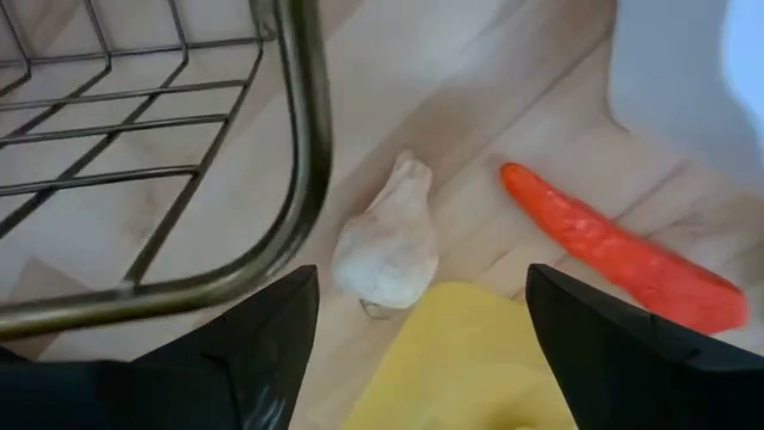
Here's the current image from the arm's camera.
(1) What is the depth gap between the gripper fingertips and the garlic, along the approach direction only, in cm? Answer in JSON.
Solution: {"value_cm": 5.6}
(2) The carrot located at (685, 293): how far above or below the gripper axis, as the wrist camera sees it, in cm? Answer in JSON. Positive means up.
Solution: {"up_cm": -4.2}
(3) What's the sideways correction so the jaws line up with the carrot, in cm? Answer in JSON. Use signs: + is right.
Solution: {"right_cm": 13.2}
(4) Which direction and how far sideways to align the fingertips with the garlic, in cm? Answer in JSON. Positive means right.
Solution: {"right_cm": -0.9}
(5) Ignoring left-right and up-down, how far ahead of the fingers along the approach axis is the carrot, in cm? Answer in JSON.
Solution: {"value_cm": 6.3}
